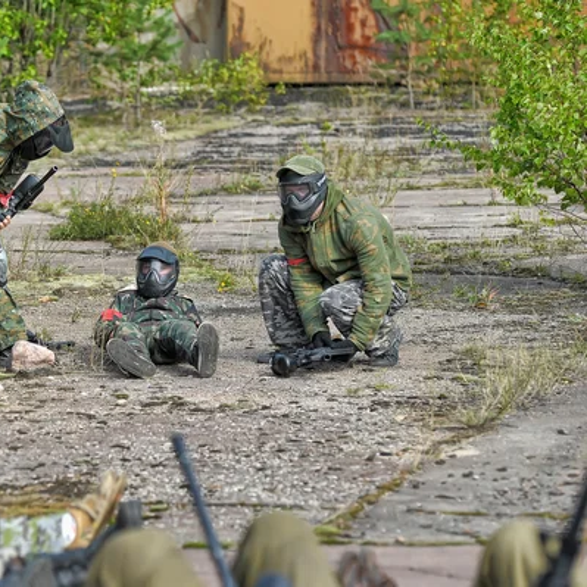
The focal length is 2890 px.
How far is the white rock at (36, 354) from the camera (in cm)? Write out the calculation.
Opposite edges: (10, 356), (55, 356)
True size parallel to the image plane ≈ 24.4 cm
Size in pixels = 55 - 10 = 45 px
Distance from the camera = focal length × true size / size in pixels = 2890 × 24.4 / 45 = 1567.0 cm
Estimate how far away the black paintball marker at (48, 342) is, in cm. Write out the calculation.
Opposite edges: (26, 333), (75, 345)
True size parallel to the image plane ≈ 29.3 cm
Size in pixels = √((75 - 26)² + (345 - 333)²) = 50 px
Distance from the camera = focal length × true size / size in pixels = 2890 × 29.3 / 50 = 1693.5 cm
